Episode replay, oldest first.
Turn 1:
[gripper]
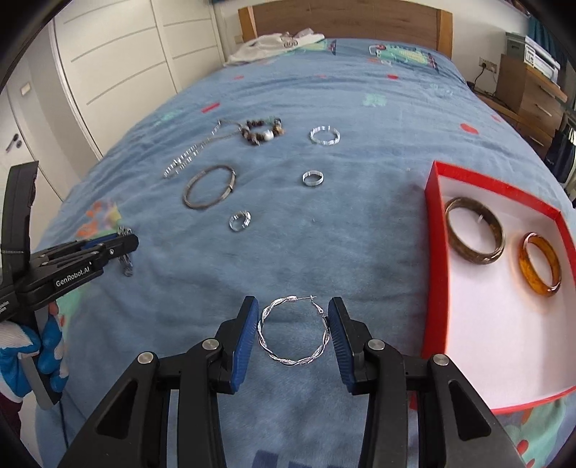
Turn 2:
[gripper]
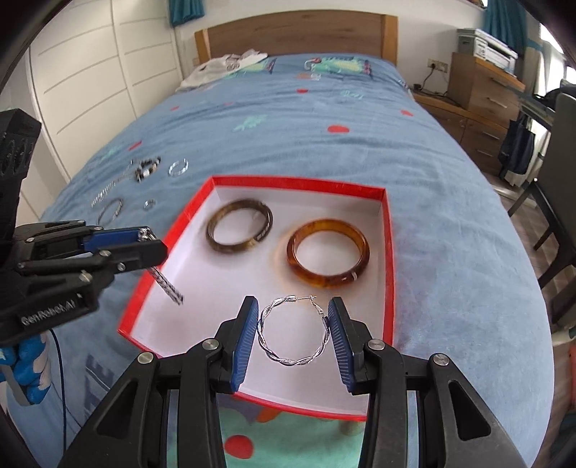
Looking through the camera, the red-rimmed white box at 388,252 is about 6.5 inches away.
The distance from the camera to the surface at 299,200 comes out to 9.7 inches.
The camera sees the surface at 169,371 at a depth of 2.4 inches.
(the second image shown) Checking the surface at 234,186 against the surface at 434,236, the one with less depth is the surface at 434,236.
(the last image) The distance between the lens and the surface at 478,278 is 6.5 inches.
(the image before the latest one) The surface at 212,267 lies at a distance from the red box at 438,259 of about 6.8 inches.
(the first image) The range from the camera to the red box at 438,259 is 5.1 inches.
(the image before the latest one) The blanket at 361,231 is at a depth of 6.7 inches.
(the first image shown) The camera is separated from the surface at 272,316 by 5.7 inches.
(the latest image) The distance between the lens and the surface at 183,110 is 24.6 inches.
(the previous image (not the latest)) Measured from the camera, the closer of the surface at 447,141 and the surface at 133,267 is the surface at 133,267.
